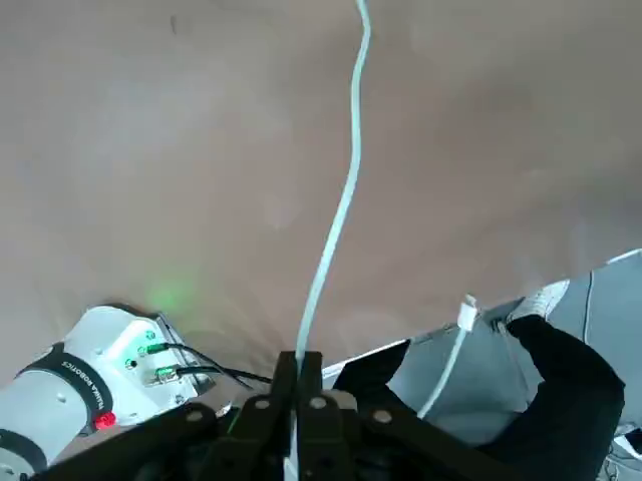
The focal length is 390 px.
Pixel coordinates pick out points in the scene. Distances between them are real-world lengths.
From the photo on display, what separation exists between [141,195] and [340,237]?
0.292 m

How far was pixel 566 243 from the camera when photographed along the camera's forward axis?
0.478 m

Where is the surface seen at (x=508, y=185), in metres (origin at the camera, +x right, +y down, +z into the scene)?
(0.223, -0.072, 0.466)

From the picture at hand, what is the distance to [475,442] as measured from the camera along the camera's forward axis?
1017 millimetres

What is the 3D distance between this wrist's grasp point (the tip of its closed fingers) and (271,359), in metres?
0.494

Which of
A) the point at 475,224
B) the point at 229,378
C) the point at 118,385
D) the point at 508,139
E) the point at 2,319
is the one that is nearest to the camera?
the point at 508,139

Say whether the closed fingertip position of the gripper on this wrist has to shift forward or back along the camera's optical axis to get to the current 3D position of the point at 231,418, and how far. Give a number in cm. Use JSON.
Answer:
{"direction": "back", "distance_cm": 5.1}

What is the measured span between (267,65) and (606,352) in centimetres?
146.0

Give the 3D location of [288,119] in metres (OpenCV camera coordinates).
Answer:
(-0.043, -0.157, 0.482)

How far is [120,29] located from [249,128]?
0.642 feet

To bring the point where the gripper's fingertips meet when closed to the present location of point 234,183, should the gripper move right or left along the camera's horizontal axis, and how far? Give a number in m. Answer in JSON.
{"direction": "left", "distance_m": 0.111}

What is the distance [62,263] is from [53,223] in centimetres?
6.7

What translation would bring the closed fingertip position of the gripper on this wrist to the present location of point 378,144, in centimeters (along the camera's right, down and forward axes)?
(7.6, -17.4, 31.9)

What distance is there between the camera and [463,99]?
0.440m

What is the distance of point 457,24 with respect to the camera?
414 millimetres

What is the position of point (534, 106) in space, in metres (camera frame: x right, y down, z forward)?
(0.236, -0.156, 0.430)

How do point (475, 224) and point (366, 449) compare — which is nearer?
point (366, 449)

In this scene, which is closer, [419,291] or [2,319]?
[419,291]

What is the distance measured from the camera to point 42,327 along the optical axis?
0.687m

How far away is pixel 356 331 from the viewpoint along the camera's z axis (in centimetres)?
57.9

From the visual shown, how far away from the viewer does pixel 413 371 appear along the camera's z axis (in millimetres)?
1366

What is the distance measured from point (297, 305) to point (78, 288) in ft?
1.221

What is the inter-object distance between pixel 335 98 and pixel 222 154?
0.545ft

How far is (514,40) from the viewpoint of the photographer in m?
0.411

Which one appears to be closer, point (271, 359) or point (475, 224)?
point (475, 224)

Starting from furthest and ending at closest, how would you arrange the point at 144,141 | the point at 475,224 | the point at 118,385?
1. the point at 118,385
2. the point at 144,141
3. the point at 475,224

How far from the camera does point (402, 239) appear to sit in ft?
1.686
